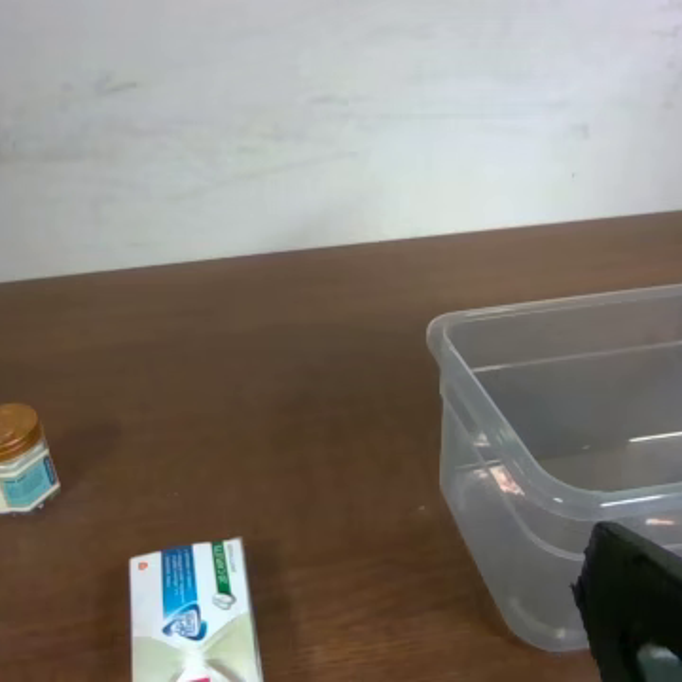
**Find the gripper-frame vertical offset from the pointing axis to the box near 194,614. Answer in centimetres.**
down by 13cm

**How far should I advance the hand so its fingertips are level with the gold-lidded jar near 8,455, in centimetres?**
roughly 18cm

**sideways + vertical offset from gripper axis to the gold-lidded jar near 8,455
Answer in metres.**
left by 0.14m / down by 0.12m

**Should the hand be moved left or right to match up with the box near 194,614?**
left

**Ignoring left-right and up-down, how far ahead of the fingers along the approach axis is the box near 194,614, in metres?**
roughly 0.10m

